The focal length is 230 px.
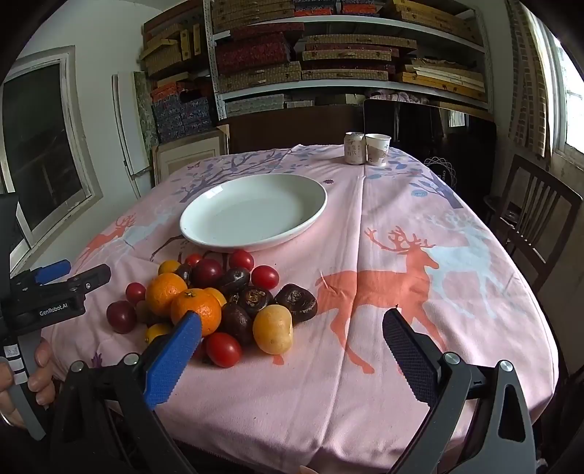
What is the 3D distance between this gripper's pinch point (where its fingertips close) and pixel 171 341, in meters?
0.07

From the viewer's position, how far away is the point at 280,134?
128.2 cm

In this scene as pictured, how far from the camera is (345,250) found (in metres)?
0.29

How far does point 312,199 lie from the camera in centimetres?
39.0

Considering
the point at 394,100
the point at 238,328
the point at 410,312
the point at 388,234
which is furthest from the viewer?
the point at 394,100

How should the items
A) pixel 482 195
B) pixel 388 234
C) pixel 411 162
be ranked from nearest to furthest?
pixel 388 234, pixel 411 162, pixel 482 195

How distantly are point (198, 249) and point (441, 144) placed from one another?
1436mm

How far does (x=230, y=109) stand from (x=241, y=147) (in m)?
0.29

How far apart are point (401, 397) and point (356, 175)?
0.49m

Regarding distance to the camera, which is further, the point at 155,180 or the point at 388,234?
the point at 155,180

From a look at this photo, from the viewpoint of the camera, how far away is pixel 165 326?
181 millimetres

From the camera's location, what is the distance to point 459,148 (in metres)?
1.03

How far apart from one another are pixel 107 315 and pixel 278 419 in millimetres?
224

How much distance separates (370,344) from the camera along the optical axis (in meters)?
0.18

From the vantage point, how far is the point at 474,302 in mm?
188

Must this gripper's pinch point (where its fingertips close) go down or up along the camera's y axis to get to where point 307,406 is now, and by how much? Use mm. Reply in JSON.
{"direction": "down", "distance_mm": 82}

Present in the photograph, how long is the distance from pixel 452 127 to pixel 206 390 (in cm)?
159.1

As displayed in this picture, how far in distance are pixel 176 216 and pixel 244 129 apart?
3.625 ft

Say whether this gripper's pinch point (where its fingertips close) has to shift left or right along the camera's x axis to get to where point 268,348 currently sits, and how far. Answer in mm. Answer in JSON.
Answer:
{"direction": "left", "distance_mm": 22}

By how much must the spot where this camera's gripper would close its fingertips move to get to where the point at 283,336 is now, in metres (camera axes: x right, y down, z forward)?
(-0.009, 0.034, 0.042)

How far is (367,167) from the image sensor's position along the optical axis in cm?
56.1

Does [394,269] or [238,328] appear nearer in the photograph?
[238,328]

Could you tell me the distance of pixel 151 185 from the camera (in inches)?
58.38

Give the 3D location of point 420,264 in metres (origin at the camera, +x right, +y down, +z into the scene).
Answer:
(0.163, 0.020, 0.257)

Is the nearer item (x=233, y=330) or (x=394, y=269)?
(x=233, y=330)

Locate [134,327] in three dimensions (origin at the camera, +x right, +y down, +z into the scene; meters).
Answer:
(-0.193, 0.096, 0.210)

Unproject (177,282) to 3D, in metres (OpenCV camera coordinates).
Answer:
(-0.113, 0.032, 0.197)
